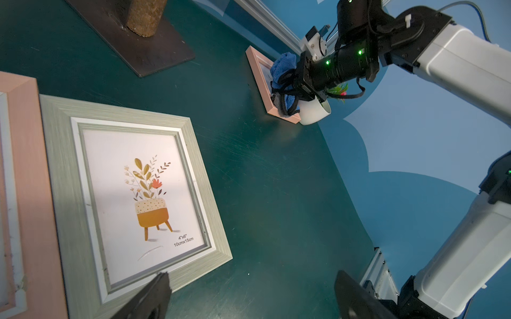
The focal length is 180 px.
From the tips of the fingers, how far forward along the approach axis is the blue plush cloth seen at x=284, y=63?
Approximately 42.7 centimetres.
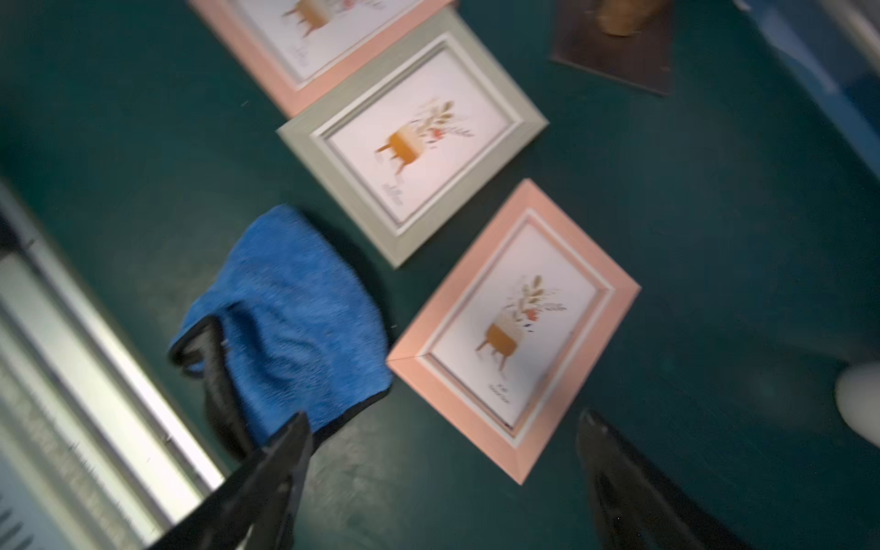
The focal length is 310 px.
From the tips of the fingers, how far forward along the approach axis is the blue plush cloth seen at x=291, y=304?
Approximately 12.0 centimetres.
